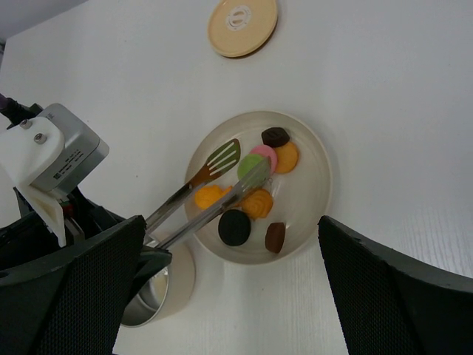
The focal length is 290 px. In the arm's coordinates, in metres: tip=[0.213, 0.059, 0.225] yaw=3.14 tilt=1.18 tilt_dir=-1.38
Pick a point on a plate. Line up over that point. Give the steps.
Plate: pixel (301, 192)
Going straight down, the gripper lands at: (304, 241)
Offset right in the image ≈ -0.005 m
Offset up in the image ≈ 0.060 m
Image right, in the arm's axes = (cos(yaw), sin(yaw)) = (cos(3.14), sin(3.14)) = (-1.000, 0.002)
Image up, in the arm's axes = (-sin(yaw), cos(yaw)) = (-0.002, -1.000)
Move = offset right × image right + offset up × image up = -0.005 × (-1.000, 0.002) + 0.060 × (-0.002, -1.000) = (0.005, -0.060) m
Target = tip + move = (0.213, 0.059) + (0.005, -0.060) = (0.218, -0.001) m
Distance to move = √(0.005² + (-0.060)²) = 0.060 m
Lined up before moving (within 0.02 m)? 0.060 ≥ 0.02, so no
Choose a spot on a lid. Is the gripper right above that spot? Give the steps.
Lid: pixel (242, 25)
Going straight down, the gripper lands at: (304, 241)
Offset right in the image ≈ -0.078 m
Offset up in the image ≈ 0.329 m
Image right, in the arm's axes = (cos(yaw), sin(yaw)) = (cos(3.14), sin(3.14)) = (-1.000, 0.002)
Image up, in the arm's axes = (-sin(yaw), cos(yaw)) = (-0.002, -1.000)
Move = offset right × image right + offset up × image up = -0.078 × (-1.000, 0.002) + 0.329 × (-0.002, -1.000) = (0.077, -0.329) m
Target = tip + move = (0.213, 0.059) + (0.077, -0.329) = (0.290, -0.270) m
Distance to move = √(0.077² + (-0.329)²) = 0.338 m
Lined up (within 0.02 m)? 0.338 ≥ 0.02, so no
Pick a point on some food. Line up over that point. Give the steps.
Food: pixel (235, 223)
Going straight down, the gripper lands at: (304, 241)
Offset right in the image ≈ -0.086 m
Offset up in the image ≈ 0.024 m
Image right, in the arm's axes = (cos(yaw), sin(yaw)) = (cos(3.14), sin(3.14)) = (-1.000, 0.002)
Image up, in the arm's axes = (-sin(yaw), cos(yaw)) = (-0.002, -1.000)
Move = offset right × image right + offset up × image up = -0.086 × (-1.000, 0.002) + 0.024 × (-0.002, -1.000) = (0.086, -0.024) m
Target = tip + move = (0.213, 0.059) + (0.086, -0.024) = (0.299, 0.035) m
Distance to move = √(0.086² + (-0.024)²) = 0.089 m
Lined up before moving (within 0.02 m)? 0.089 ≥ 0.02, so no
